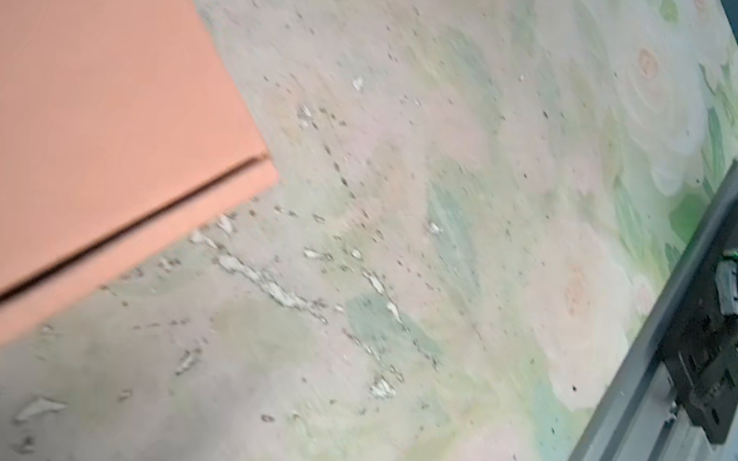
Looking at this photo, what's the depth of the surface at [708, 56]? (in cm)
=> 48.8 cm.
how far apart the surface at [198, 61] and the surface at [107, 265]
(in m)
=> 0.049 m.
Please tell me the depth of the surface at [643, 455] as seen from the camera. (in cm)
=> 29.6 cm.
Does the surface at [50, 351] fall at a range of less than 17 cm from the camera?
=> Yes.
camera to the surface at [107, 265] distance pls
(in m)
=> 0.106 m.
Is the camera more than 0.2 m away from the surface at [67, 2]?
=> No.
